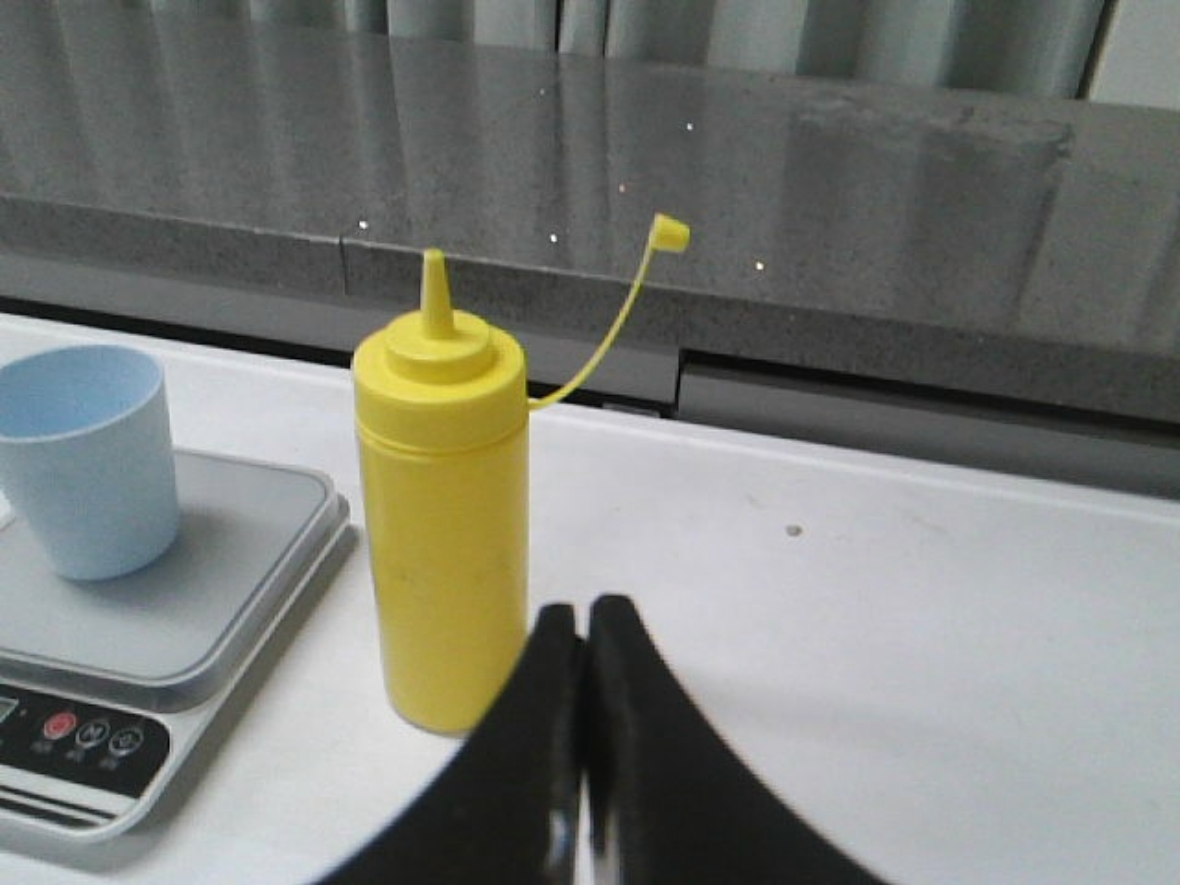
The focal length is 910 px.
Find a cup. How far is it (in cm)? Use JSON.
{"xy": [83, 463], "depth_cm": 35.5}
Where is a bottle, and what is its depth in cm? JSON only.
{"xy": [445, 519], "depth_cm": 32.8}
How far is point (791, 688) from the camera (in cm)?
41.0
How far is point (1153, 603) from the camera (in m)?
0.465
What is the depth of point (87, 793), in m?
0.333
